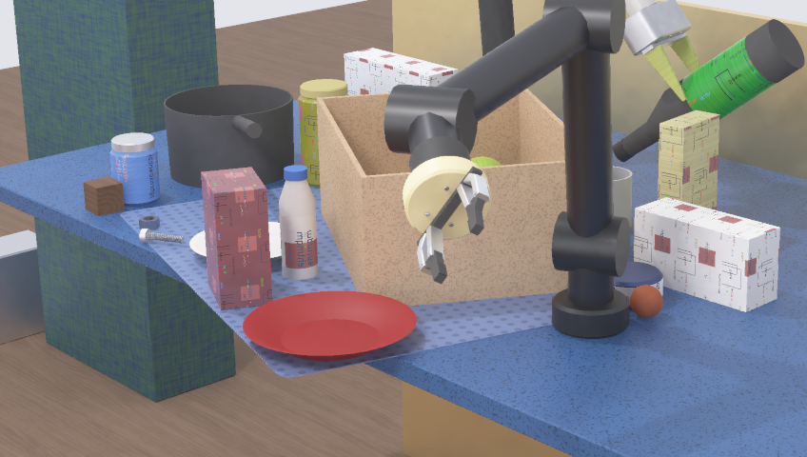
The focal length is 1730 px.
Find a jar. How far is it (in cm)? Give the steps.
Position in the image: (136, 168)
Endpoints: (132, 133), (137, 206)
Size in pixels = sqrt((137 - 132)^2 + (206 - 133)^2) = 73 px
Physical size: about 10.7 cm
Depth = focal length * physical size / size in pixels = 1730 * 10.7 / 73 = 253.6 cm
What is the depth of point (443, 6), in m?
3.13
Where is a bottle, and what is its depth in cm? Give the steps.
Position in the image: (723, 83)
Endpoints: (690, 73), (720, 119)
Size in pixels = sqrt((720 - 690)^2 + (119 - 73)^2) = 55 px
Physical size: about 7.6 cm
Depth = focal length * physical size / size in pixels = 1730 * 7.6 / 55 = 239.1 cm
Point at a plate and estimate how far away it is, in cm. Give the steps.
Position in the image: (329, 324)
Endpoints: (243, 325), (415, 325)
Size in pixels = 415 - 243 = 172 px
Physical size: about 20.3 cm
Depth = focal length * physical size / size in pixels = 1730 * 20.3 / 172 = 204.2 cm
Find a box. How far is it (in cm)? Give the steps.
Position in the image: (709, 252)
Endpoints: (694, 295), (716, 210)
Size in pixels = sqrt((716 - 694)^2 + (295 - 210)^2) = 88 px
Physical size: about 10.9 cm
Depth = focal length * physical size / size in pixels = 1730 * 10.9 / 88 = 214.3 cm
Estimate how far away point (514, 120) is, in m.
2.50
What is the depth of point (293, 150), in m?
2.70
